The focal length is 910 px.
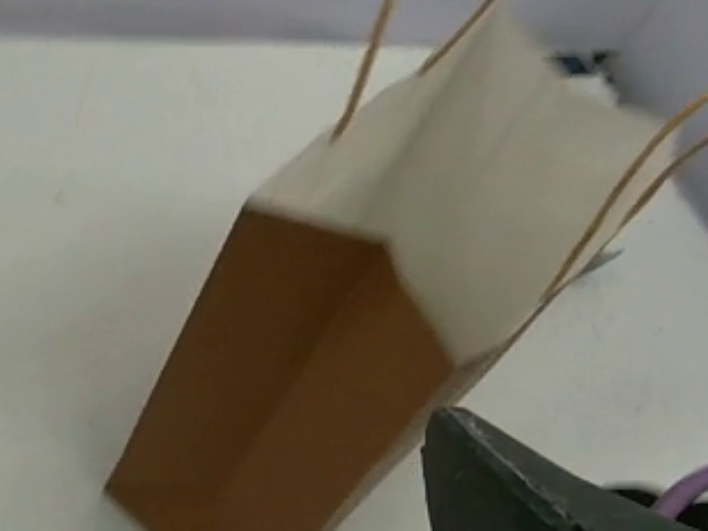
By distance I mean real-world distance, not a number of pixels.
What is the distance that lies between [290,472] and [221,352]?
63 millimetres

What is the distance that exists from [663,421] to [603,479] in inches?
3.41

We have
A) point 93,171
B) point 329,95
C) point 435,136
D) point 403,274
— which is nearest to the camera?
point 403,274

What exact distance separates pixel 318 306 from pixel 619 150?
187 mm

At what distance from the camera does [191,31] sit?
78.9cm

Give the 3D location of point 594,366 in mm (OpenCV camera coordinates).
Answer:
(182, 79, 729)

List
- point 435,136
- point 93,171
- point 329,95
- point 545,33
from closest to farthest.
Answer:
point 435,136 → point 93,171 → point 329,95 → point 545,33

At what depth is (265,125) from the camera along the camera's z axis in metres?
0.752

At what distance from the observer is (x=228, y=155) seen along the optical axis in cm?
71.4

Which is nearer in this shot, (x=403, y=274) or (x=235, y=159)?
(x=403, y=274)

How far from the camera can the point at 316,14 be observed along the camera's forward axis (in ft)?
2.726

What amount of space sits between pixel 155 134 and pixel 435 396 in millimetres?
441

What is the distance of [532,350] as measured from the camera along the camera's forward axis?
71.4 centimetres

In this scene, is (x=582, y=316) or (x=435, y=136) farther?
(x=582, y=316)

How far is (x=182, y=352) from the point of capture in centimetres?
38.7

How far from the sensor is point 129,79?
72.4 cm

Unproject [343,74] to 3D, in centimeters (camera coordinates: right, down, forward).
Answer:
(-1.1, -17.0, 83.1)

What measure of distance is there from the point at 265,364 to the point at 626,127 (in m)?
0.207

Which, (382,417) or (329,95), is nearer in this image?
(382,417)

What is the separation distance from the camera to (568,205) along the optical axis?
1.388 feet

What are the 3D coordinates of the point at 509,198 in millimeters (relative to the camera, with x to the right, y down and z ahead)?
(64, -28, 402)

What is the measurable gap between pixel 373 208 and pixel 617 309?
1.606ft

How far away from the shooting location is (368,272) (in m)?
0.332
